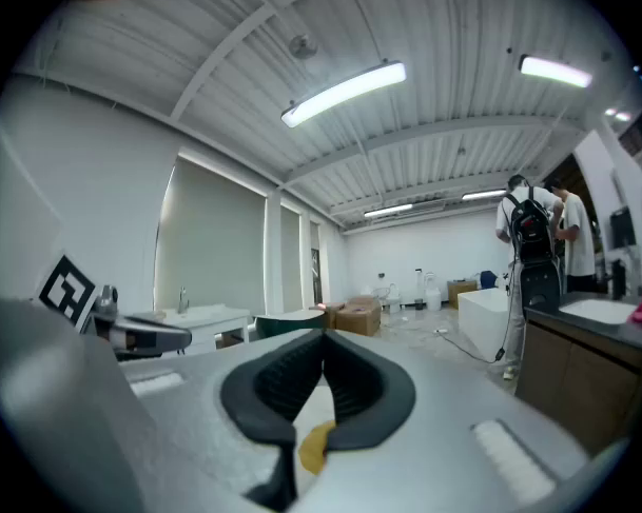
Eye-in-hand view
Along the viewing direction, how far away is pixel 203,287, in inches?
I'd estimate 60.8 inches.
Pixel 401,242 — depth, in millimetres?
Roughly 4320 millimetres from the viewpoint.
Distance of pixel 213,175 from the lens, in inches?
Pixel 213,175 sits about 68.2 inches away.
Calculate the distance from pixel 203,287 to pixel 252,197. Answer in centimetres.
Looks like 149.3 centimetres.
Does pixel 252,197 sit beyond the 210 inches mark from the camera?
no
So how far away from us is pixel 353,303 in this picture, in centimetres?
About 285.0 centimetres from the camera.
